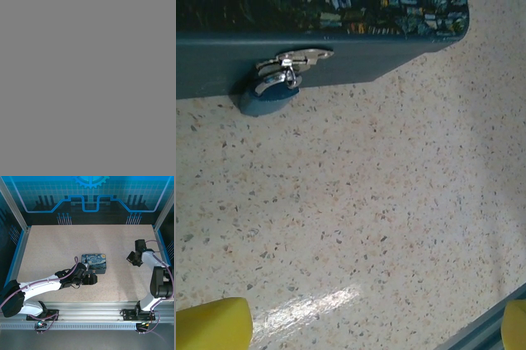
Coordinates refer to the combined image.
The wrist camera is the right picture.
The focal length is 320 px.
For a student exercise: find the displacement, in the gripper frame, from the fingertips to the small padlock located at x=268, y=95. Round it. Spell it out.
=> five centimetres left, five centimetres up and nine centimetres forward
